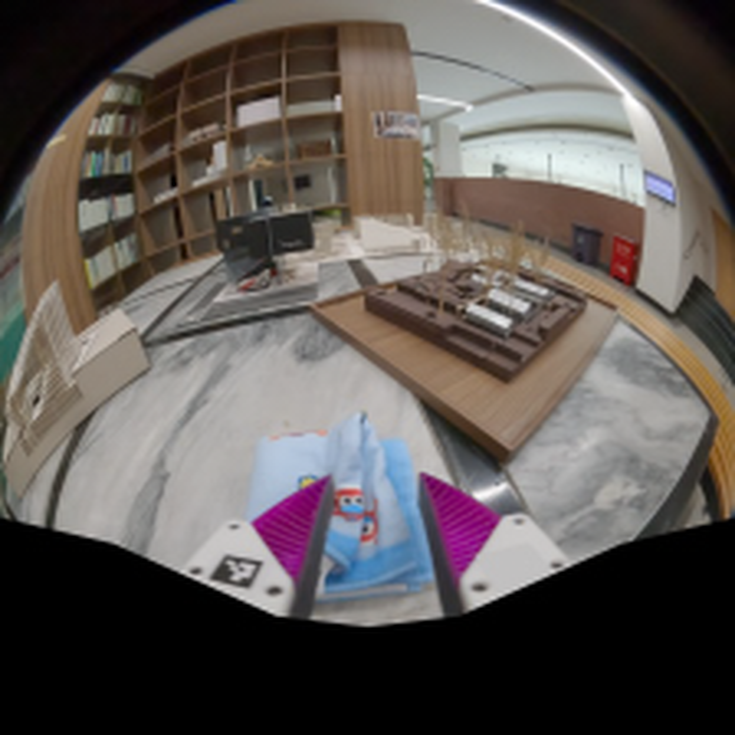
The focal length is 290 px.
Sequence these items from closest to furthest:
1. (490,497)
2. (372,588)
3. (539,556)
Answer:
(539,556) → (372,588) → (490,497)

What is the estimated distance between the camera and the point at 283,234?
59.0 centimetres

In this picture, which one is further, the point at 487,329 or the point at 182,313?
the point at 182,313

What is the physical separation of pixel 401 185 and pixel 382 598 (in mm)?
2883

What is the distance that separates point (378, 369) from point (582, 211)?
455.4 cm

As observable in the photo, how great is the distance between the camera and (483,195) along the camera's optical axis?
494.2cm

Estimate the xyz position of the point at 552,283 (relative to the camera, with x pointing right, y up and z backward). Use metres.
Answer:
(0.417, 0.187, -0.530)

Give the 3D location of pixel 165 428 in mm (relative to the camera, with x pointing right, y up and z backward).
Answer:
(-264, -80, -300)

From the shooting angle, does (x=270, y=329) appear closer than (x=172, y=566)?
No

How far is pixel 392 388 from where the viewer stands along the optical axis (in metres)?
0.340

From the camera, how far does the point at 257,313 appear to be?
56.0 centimetres

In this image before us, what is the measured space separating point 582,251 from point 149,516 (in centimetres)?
433.1

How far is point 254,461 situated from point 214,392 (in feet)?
0.491

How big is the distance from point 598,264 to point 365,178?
324.9cm

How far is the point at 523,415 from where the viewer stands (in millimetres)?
276

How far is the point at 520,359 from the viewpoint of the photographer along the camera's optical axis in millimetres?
322

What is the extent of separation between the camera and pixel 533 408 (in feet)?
0.923

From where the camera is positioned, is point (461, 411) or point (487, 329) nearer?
point (461, 411)

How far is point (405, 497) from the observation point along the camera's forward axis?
20.6cm

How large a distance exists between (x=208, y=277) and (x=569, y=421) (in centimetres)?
119.0

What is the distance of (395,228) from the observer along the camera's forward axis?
101.7cm

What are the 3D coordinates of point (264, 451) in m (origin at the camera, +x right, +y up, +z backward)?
(-0.094, -0.077, -0.242)

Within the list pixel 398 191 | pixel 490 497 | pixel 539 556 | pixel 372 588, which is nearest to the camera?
pixel 539 556
